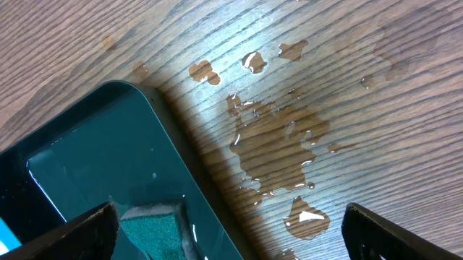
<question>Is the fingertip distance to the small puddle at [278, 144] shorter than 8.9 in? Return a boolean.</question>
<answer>True</answer>
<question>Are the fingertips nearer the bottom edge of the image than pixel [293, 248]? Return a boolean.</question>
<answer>False</answer>
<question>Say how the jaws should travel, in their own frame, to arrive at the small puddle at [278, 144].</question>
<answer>1.6 in to the right, 0.9 in down, 4.0 in forward</answer>
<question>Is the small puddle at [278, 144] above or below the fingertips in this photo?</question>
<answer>Above</answer>
